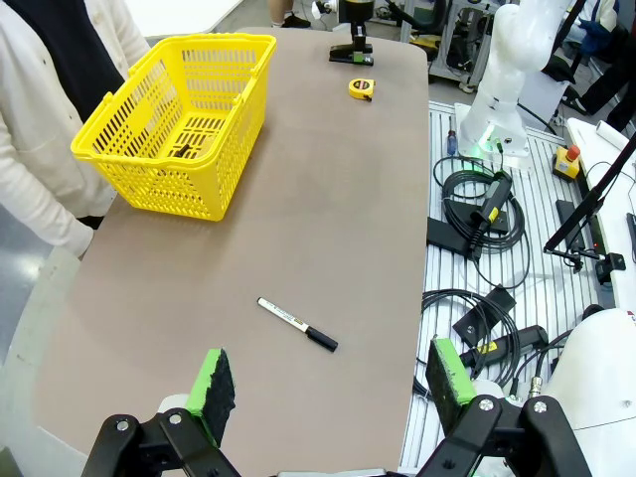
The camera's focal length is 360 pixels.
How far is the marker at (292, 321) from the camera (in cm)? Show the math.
Actual size ≈ 13.5 cm
Opposite edges: (257, 300), (335, 347)
Apparent size = sqrt((335 - 257)^2 + (347 - 300)^2) = 91 px
Depth = focal length * actual size / apparent size = 360 * 13.5 / 91 = 53.4 cm
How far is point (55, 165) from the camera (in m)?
0.557
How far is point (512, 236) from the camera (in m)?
0.768
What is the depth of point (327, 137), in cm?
72.2
